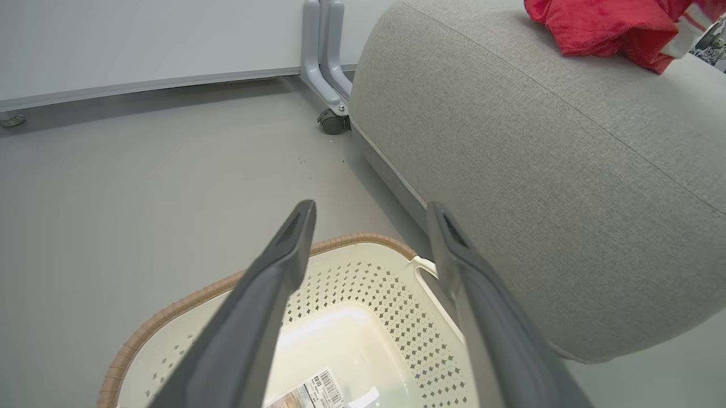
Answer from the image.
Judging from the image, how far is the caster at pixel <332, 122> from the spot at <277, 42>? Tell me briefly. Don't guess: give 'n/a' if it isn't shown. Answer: Looks like 220 mm.
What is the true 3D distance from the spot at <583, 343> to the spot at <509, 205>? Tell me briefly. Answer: Around 170 mm, point to point.
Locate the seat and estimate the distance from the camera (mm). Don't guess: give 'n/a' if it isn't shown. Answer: <538, 198>, 281 mm
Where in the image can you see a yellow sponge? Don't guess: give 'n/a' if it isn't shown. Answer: n/a
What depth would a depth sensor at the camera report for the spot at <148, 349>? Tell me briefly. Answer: Looks like 211 mm.
